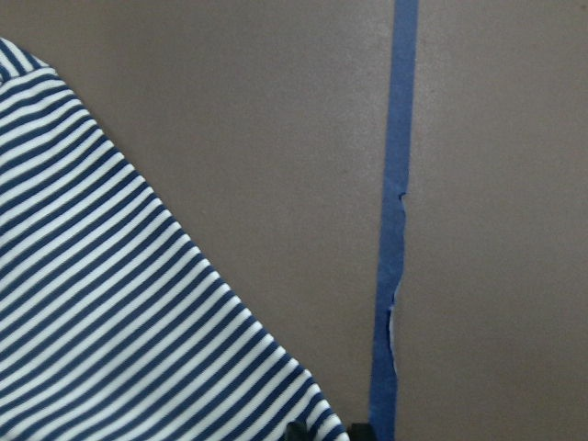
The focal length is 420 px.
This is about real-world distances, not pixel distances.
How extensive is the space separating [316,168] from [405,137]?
0.040 m

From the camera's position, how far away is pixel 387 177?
0.174 meters

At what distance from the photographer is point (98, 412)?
0.148m

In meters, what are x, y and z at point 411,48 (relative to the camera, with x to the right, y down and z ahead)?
(0.051, -0.075, 0.185)

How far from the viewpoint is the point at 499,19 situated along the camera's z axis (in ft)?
0.615

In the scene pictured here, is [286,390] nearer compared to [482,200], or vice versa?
[286,390]

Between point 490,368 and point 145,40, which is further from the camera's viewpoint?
point 145,40

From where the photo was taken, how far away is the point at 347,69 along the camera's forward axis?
18.4 centimetres

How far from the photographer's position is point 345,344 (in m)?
0.162

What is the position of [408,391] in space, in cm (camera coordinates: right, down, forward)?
(4.2, 6.4, 15.8)

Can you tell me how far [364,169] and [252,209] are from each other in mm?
49

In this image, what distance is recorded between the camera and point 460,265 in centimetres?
16.7

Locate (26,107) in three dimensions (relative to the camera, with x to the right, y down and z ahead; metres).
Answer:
(-0.110, -0.046, 0.173)

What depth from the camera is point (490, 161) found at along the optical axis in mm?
175

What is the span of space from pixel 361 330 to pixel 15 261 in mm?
134

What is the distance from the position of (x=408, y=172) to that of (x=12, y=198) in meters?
0.157

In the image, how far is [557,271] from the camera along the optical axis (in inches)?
6.51

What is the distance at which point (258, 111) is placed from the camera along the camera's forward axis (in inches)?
7.10

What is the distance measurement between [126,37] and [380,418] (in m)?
0.190

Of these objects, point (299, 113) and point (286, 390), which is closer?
point (286, 390)

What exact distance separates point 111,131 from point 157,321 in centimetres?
8.2
